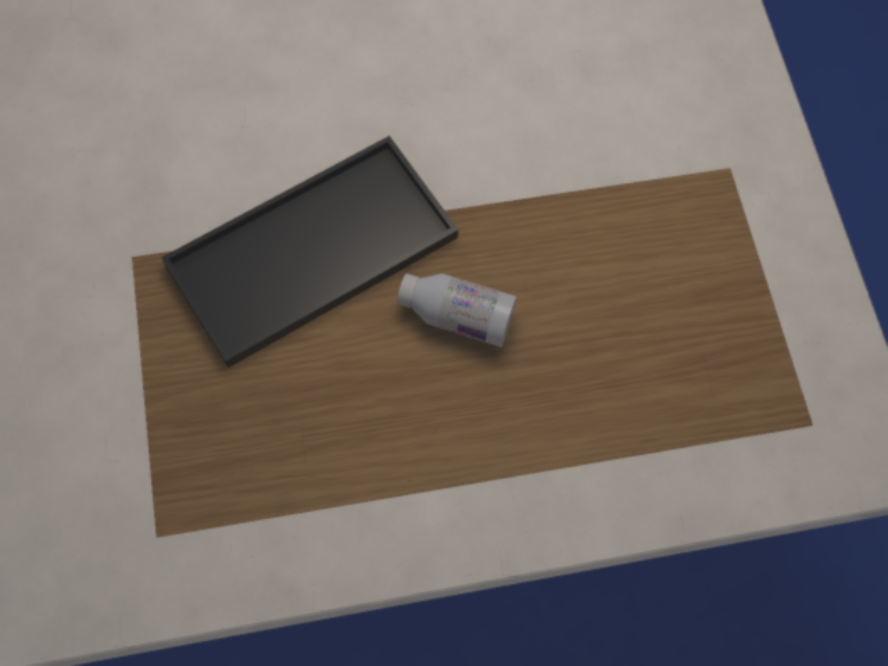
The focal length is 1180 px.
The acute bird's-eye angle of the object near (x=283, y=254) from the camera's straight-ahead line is 54°.
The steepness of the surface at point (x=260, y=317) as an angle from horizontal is 0°.
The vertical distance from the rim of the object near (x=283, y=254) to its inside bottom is 1.2 centimetres.
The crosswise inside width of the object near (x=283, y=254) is 11.7 centimetres.
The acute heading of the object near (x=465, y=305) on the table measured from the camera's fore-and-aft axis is 74°.
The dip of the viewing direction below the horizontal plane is 67°.
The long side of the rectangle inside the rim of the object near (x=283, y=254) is 24.8 centimetres.
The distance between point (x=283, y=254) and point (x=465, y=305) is 19.5 centimetres.
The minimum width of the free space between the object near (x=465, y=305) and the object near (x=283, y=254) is 1.9 centimetres.
